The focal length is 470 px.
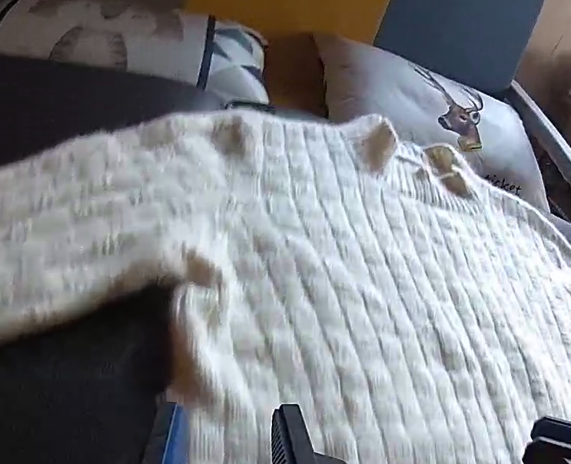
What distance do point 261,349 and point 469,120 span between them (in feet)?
2.357

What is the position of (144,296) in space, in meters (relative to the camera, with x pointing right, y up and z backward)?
(-0.072, -0.033, -0.233)

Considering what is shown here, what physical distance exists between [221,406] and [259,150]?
0.616 feet

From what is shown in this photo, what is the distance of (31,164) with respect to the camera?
26.5 centimetres

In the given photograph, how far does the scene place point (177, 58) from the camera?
61.7 centimetres

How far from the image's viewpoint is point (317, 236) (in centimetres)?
28.5

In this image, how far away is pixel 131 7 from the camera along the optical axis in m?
0.673

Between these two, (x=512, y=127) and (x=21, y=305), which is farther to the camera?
(x=512, y=127)

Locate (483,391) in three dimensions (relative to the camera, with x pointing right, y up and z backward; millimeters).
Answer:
(118, -89, -249)

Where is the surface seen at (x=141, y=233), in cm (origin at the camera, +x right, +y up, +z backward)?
(-7.4, 0.0, -23.8)

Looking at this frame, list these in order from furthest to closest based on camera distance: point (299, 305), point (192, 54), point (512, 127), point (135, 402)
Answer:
point (512, 127), point (192, 54), point (299, 305), point (135, 402)

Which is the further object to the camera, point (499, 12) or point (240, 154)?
point (499, 12)

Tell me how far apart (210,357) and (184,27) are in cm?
59.9

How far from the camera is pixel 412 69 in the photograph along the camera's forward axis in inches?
31.73

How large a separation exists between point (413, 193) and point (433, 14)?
69.3 centimetres

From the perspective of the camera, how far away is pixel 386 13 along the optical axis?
0.865 m

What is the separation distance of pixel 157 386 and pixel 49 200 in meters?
0.124

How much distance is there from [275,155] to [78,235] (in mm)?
150

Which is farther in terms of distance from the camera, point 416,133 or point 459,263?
point 416,133

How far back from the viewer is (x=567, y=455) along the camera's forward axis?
19.1cm

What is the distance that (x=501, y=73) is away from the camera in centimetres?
96.5

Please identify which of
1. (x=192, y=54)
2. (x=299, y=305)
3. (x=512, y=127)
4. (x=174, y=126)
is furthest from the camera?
(x=512, y=127)

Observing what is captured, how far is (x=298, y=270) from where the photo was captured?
0.259 metres
